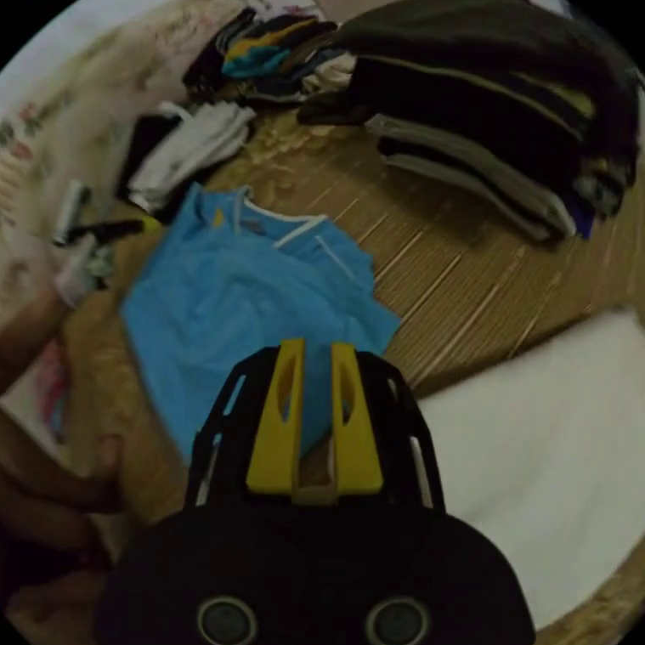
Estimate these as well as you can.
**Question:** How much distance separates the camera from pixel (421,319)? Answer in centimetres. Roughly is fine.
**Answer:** Looks like 28 cm.

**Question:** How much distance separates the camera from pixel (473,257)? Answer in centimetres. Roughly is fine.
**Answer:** Looks like 28 cm.

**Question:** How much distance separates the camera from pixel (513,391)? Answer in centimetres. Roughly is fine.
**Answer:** Looks like 16 cm.

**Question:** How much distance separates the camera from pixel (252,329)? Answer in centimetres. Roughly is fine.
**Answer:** Looks like 34 cm.

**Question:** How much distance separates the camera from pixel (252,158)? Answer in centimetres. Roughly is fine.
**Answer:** Looks like 55 cm.

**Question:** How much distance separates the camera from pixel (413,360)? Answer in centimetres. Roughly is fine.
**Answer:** Looks like 27 cm.

